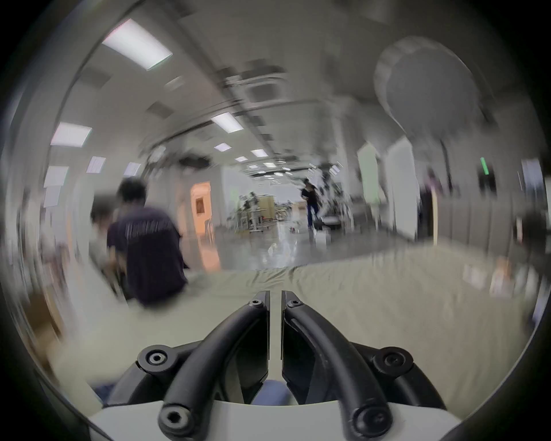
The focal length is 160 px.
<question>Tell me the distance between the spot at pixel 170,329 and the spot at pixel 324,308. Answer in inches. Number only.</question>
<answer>26.5</answer>
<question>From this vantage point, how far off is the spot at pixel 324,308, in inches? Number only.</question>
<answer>18.9</answer>
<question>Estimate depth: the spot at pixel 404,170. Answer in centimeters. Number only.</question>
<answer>215.0</answer>
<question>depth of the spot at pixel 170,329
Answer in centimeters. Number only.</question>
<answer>53.2</answer>
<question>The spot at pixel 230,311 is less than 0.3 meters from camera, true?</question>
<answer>Nope</answer>
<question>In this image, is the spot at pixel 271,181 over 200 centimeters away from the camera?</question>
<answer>Yep</answer>
